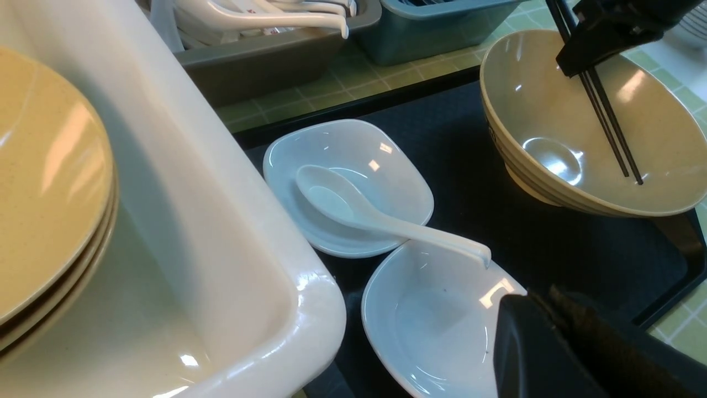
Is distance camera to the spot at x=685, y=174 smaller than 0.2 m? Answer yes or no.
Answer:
No.
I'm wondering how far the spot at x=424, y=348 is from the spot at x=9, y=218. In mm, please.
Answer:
It's about 272 mm.
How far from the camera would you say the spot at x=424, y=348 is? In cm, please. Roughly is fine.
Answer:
I'd say 35 cm.
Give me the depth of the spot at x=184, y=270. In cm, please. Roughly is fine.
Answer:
Around 31 cm.
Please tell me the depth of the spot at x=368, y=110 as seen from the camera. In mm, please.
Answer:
It's roughly 484 mm from the lens.
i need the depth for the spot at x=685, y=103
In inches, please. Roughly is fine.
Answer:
Depth: 25 in.
